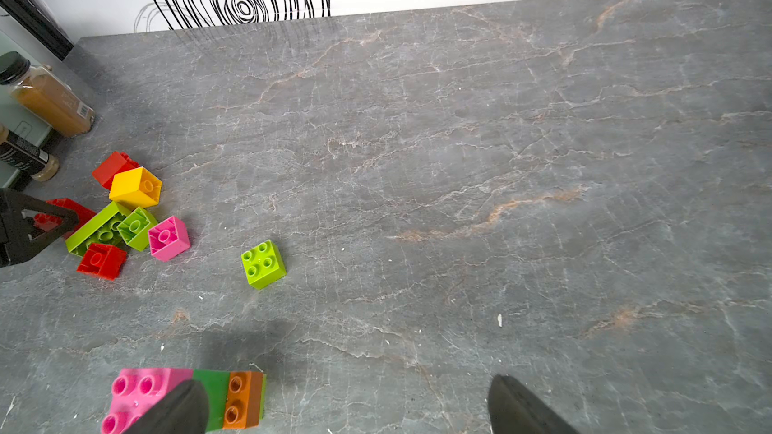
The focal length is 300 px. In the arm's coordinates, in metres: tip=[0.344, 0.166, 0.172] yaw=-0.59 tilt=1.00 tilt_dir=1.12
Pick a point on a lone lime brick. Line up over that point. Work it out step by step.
Lone lime brick: at (264, 263)
Going straight down, the gripper lands at: (392, 400)
Gap right in the image ≈ -0.109 m
Gap up in the image ≈ 0.102 m
Image right, in the arm's axes = (cos(yaw), sin(yaw)) = (cos(-0.59), sin(-0.59)) = (0.831, -0.556)
Image up, in the arm's axes = (-sin(yaw), cos(yaw)) = (0.556, 0.831)
Move = gap right * image right + gap up * image up = -0.109 * (0.831, -0.556) + 0.102 * (0.556, 0.831) = (-0.034, 0.145) m
Goal = tip + move = (0.344, 0.166) + (-0.034, 0.145) = (0.310, 0.311) m
Distance to move = sqrt((-0.034)^2 + 0.145^2) = 0.149 m
Already lined up (within 0.02 m)? 0.149 >= 0.02, so no
